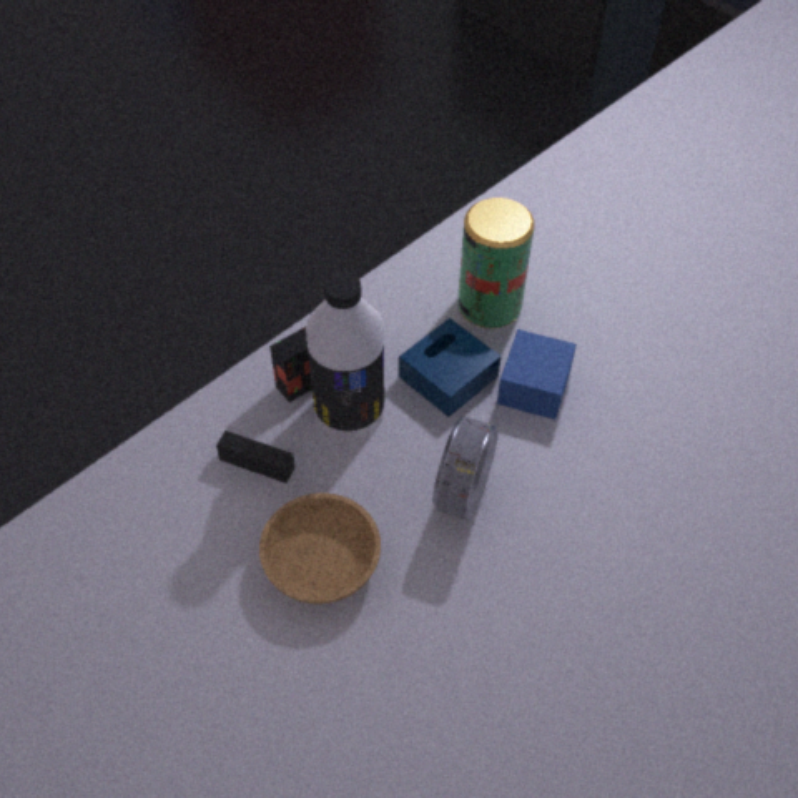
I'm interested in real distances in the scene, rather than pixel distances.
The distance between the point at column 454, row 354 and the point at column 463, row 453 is 15.3 cm.
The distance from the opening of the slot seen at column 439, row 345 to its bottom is 1.5 cm.
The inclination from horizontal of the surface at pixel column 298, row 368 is 90 degrees.
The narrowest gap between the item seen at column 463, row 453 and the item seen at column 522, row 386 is 6.3 cm.
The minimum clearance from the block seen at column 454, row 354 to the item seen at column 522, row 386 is 0.7 cm.
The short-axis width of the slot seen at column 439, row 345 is 1.3 cm.
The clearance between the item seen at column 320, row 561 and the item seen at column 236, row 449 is 3.2 cm.
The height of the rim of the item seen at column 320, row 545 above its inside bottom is 2.3 cm.
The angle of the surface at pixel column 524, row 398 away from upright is 0 degrees.
